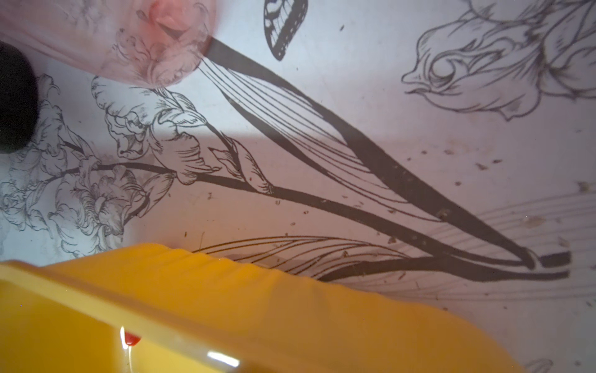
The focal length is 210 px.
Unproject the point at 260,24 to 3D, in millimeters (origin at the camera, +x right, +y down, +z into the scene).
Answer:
(-18, -79, 112)

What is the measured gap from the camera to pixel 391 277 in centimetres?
9.7

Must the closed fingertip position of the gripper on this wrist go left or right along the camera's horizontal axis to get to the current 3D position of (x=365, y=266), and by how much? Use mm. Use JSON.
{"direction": "right", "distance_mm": 34}

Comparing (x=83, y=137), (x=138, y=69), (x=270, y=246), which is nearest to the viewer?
(x=270, y=246)

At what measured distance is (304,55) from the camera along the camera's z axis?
0.106 metres

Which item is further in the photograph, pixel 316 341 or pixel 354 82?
pixel 354 82

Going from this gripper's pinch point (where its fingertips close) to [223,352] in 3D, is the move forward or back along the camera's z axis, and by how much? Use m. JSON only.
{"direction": "back", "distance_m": 0.040}

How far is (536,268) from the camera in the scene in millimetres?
80

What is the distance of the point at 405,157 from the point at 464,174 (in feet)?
0.077

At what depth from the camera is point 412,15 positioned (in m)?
0.090

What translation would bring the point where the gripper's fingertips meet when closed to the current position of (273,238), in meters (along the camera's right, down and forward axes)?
(-0.011, -0.022, 0.020)

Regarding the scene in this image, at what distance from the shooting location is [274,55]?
0.111 meters

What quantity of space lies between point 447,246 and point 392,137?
1.94 inches

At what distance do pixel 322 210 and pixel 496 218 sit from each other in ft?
0.231

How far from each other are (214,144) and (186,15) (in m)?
0.075

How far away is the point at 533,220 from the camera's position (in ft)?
0.263

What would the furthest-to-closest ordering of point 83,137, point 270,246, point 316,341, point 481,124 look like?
1. point 83,137
2. point 270,246
3. point 481,124
4. point 316,341

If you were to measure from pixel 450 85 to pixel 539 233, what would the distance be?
0.063m

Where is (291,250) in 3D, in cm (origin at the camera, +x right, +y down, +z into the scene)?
(-0.1, 3.4, 11.2)

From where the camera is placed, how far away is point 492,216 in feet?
0.276

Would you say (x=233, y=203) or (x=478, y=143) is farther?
(x=233, y=203)

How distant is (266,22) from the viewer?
0.111 metres

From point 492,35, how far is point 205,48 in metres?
0.138

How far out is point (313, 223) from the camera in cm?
10.7

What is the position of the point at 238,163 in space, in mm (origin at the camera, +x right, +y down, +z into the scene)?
(-31, -10, 120)

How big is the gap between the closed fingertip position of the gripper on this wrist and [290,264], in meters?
0.020

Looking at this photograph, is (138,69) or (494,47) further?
(138,69)
